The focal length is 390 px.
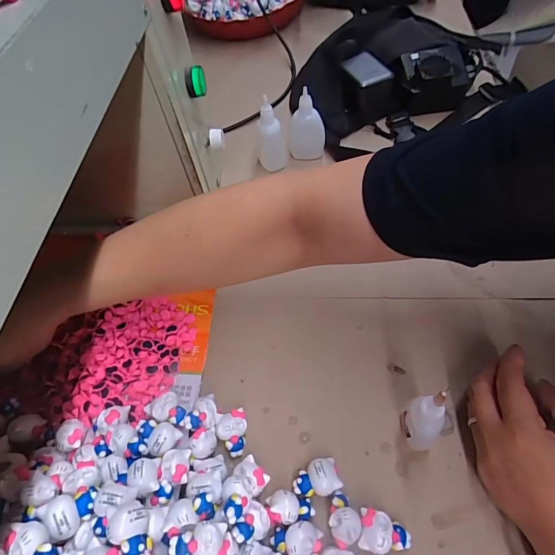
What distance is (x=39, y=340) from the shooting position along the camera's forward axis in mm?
321

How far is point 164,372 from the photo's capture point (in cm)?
35.2

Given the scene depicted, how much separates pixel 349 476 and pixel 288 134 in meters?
0.392

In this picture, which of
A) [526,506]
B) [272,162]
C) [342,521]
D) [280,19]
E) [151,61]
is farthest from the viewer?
[280,19]

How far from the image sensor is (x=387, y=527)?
0.894 ft

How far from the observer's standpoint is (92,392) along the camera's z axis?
341mm

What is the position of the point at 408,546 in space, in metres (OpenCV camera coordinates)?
(0.090, 0.185, 0.273)

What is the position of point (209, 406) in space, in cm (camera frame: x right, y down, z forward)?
(-5.6, 10.7, 32.8)

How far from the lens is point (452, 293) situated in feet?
1.289

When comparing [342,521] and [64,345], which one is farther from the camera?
[64,345]

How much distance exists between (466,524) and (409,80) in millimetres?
514

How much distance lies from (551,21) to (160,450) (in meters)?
1.530

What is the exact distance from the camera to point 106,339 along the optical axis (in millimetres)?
371

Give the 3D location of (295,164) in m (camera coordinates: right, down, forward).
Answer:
(0.025, -0.153, 0.536)

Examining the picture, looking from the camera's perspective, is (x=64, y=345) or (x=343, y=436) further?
(x=64, y=345)

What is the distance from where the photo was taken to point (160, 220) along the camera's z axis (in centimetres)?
29.3

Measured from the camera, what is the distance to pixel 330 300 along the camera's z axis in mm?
403

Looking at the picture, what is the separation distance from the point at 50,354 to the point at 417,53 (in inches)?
23.14

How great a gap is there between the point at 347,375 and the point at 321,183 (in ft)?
0.575

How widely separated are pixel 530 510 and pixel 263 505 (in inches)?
6.88

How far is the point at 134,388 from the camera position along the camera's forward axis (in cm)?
34.3

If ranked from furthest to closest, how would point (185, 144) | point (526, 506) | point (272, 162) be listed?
point (272, 162)
point (185, 144)
point (526, 506)

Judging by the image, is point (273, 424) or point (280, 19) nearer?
point (273, 424)
